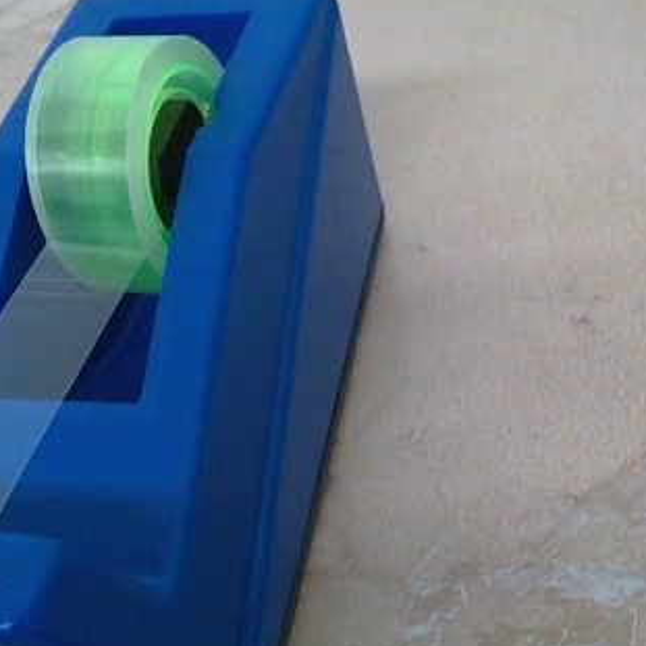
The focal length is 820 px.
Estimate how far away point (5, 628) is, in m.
0.091
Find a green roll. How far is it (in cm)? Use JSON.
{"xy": [117, 109], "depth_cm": 12.8}
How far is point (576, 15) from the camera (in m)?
0.275
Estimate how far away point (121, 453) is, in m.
0.124
